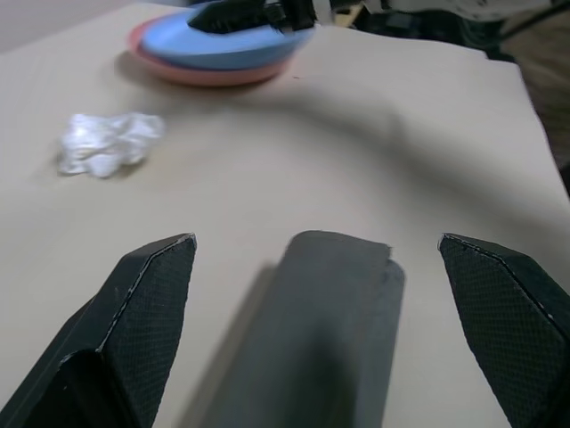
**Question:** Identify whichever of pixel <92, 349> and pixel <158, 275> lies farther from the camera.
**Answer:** Pixel <158, 275>

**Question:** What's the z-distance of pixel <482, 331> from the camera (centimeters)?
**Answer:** About 8.2 centimeters

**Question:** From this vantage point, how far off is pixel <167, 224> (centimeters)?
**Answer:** About 22.1 centimeters

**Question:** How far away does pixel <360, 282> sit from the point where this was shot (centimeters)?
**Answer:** About 15.7 centimeters

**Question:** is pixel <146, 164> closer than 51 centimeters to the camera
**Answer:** Yes

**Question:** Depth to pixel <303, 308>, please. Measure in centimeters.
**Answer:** About 14.7 centimeters

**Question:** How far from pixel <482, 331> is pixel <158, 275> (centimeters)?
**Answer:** About 7.5 centimeters

